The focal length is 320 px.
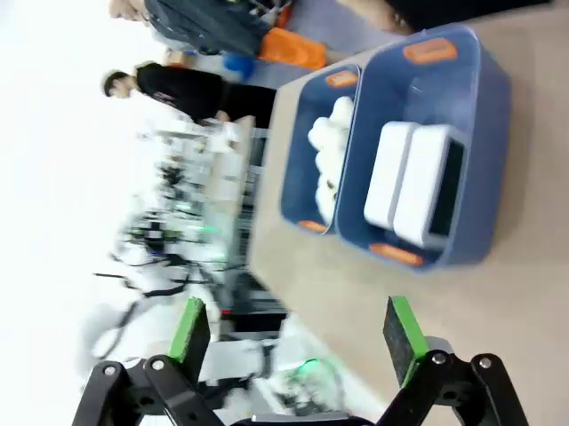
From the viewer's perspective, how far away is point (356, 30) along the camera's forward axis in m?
2.084

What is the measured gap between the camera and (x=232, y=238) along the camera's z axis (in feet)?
6.635

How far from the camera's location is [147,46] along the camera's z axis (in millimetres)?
3519

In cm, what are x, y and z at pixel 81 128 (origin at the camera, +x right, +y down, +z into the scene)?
(-240.7, -107.7, 316.5)

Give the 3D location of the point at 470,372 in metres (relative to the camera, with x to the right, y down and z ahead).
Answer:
(0.064, 0.053, 0.089)

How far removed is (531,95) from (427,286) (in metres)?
0.281

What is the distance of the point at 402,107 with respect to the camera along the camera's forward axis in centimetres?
45.5

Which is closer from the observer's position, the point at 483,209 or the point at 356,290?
the point at 483,209

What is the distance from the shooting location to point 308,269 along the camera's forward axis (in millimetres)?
704

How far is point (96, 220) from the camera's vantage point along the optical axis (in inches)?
130.70

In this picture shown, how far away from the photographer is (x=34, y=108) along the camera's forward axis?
286.5 centimetres

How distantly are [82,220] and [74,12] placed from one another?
109.76 inches

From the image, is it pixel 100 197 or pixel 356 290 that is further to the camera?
pixel 100 197

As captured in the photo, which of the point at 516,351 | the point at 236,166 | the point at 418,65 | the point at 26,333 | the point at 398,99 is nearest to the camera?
the point at 516,351

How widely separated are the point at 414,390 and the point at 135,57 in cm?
446.3

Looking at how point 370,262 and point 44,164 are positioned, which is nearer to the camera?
point 370,262

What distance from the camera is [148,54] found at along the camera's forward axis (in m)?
3.566

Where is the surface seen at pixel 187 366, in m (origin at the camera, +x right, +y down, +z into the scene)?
(-0.034, 0.051, 0.099)

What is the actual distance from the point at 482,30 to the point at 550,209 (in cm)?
26.3

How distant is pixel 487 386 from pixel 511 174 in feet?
1.028

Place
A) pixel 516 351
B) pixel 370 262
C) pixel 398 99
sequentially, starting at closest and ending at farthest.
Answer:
pixel 516 351 → pixel 398 99 → pixel 370 262

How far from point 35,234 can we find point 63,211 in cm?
46.5

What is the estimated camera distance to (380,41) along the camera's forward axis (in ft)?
6.012
